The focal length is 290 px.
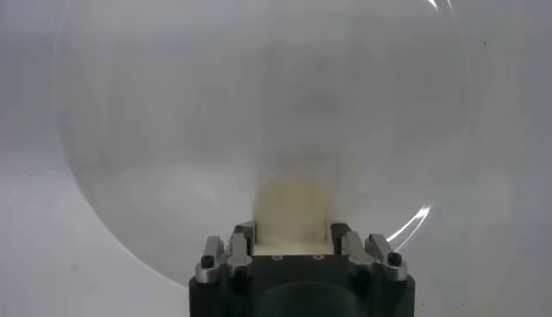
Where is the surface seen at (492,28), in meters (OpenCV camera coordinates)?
(0.185, -0.117, 0.243)

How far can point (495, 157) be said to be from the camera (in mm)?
261

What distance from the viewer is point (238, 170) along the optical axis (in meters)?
0.234

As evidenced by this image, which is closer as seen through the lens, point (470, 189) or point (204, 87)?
point (204, 87)

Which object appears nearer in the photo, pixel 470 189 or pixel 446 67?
pixel 446 67

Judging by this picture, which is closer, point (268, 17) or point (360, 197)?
point (268, 17)

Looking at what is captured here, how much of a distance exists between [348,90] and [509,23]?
15.6 cm

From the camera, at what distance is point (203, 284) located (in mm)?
137

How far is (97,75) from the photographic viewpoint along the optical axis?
206 mm

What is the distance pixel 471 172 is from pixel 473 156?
0.015 m

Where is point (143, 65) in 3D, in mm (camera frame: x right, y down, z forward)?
(-101, -74, 213)

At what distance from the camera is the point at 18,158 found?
0.218 meters

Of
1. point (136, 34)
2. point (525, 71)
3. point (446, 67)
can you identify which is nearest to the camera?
point (136, 34)

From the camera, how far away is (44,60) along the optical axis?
21.1 centimetres

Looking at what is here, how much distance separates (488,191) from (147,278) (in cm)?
32.0

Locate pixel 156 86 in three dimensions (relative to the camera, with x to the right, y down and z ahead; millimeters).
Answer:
(-93, -59, 217)

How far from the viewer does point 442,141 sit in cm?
24.0

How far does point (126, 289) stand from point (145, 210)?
0.239 feet

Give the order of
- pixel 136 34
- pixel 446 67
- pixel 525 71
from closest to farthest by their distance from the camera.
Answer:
pixel 136 34, pixel 446 67, pixel 525 71

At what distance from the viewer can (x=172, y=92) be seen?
0.219m

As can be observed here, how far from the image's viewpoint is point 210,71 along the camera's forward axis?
0.220 m

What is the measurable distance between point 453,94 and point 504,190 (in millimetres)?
115

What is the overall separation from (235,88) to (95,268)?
189mm
